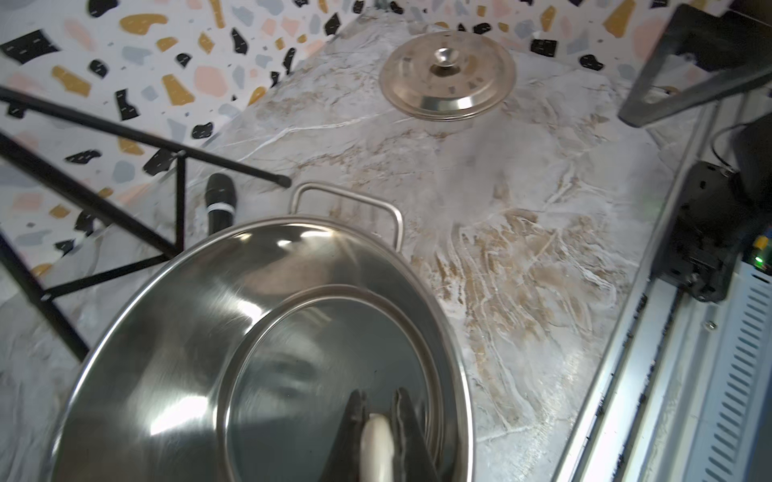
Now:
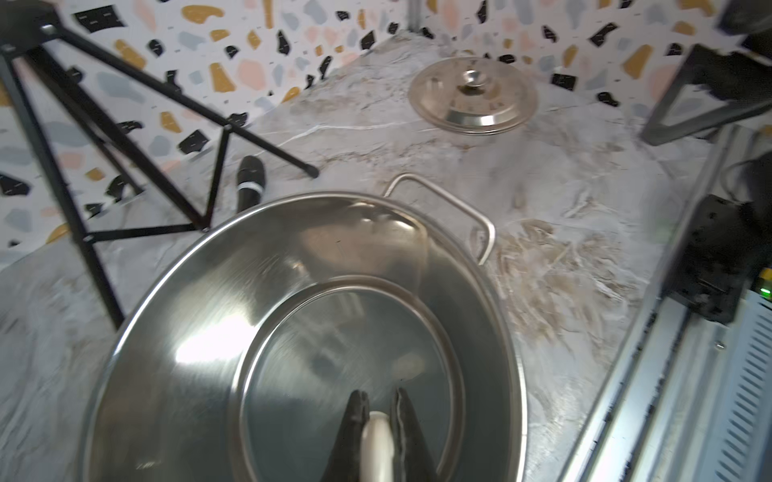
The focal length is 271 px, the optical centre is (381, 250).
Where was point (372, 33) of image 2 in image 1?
[335, 15]
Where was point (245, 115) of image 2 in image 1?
[210, 124]
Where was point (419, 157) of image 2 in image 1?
[394, 152]
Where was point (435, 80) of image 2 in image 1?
[407, 61]
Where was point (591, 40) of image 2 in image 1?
[569, 1]
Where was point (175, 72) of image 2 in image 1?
[125, 92]
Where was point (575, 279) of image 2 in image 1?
[561, 270]
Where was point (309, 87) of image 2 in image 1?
[275, 85]
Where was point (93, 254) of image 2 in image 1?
[55, 310]
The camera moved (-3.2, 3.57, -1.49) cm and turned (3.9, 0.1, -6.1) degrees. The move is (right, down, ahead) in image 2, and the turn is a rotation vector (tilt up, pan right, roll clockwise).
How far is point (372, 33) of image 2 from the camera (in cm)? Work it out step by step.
Match in image 1: (335, 15)
Lens distortion: small, but non-square pixels can throw off triangulation
Depth ≈ 70.2 cm
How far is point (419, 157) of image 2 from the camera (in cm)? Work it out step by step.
Match in image 1: (394, 152)
Lens distortion: small
Corrected for the turn = (394, 152) rotated by (-3.9, -0.1, 6.1) degrees = (402, 174)
Parallax in x = 402 - 419 = -17 px
Pixels from centre = 402 - 381 = 21 px
Depth = (focal length · move right - pixels from centre · move ahead) / parallax = (271 · (-3.2) - 21 · (-1.49)) / (-17) = (-867.2 - (-31.29)) / (-17) = -835.91 / (-17) = 49.2 cm
